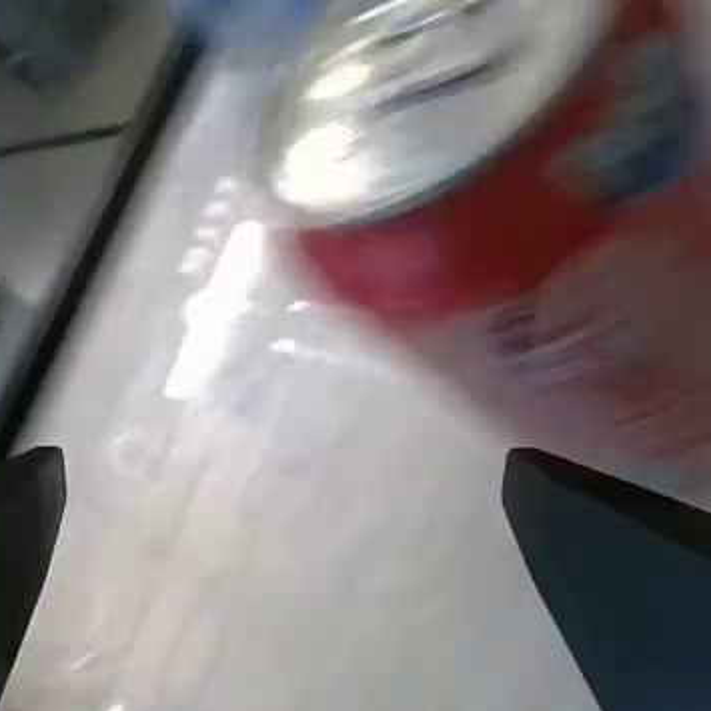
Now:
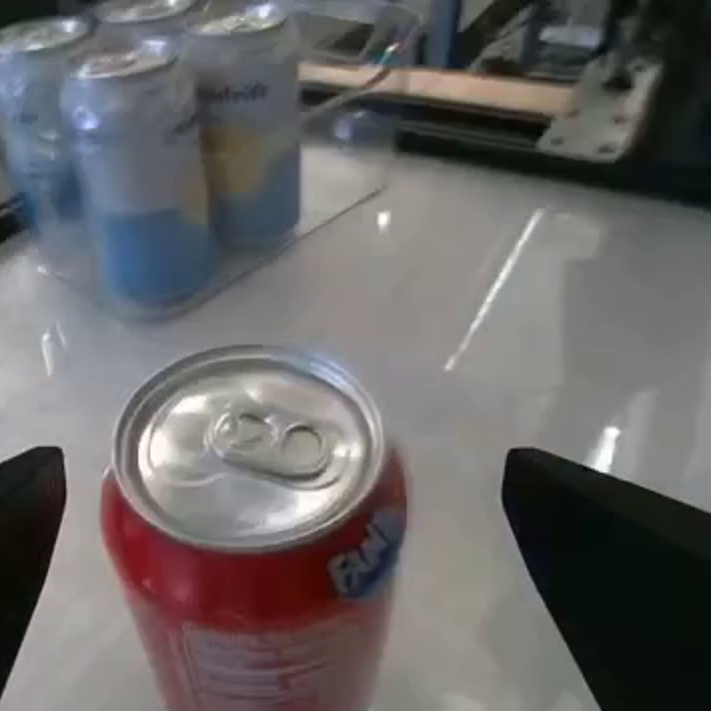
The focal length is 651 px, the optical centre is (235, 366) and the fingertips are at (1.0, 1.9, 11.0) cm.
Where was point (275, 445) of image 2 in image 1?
[430, 49]
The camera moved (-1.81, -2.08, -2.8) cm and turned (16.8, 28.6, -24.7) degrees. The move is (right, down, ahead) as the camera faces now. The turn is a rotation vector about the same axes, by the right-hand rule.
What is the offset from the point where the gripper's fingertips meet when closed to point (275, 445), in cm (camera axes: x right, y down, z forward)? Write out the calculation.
In image 1: (430, 49)
Lens distortion: small
Without the rotation = (430, 49) rotated by (-16.8, -28.6, 24.7) degrees = (165, 298)
Shift in y = 298 - 445 = -147 px
Pixels from centre = 298 - 366 = -68 px
Depth = (focal length × move down - pixels from centre × move ahead) / shift = (651 × (-2.08) - (-68) × (-2.8)) / (-147) = (-1354.08 - 190.4) / (-147) = -1544.48 / (-147) = 10.5 cm
Right of the camera = (x - centre x) × depth / focal length = (275 - 235) × 10.5 / 651 = 0.6 cm
Down from the camera = (y - centre y) × depth / focal length = (445 - 366) × 10.5 / 651 = 1.3 cm
From the fingertips = (right, down, depth) - fingertips = (0.6, 1.3, 10.5) - (1.0, 1.9, 11.0) = (-0.4, -0.6, -0.5) cm
Between the fingers? yes
